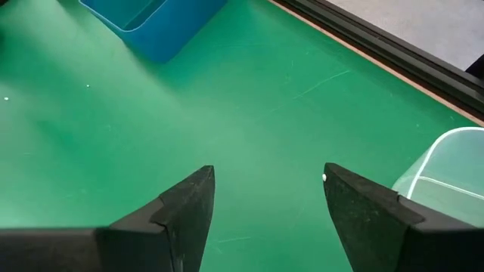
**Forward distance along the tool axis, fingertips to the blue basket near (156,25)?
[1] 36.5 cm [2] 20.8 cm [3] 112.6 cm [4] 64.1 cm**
[2] 20.8 cm

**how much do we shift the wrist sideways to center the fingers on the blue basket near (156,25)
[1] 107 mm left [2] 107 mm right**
[1] 107 mm left

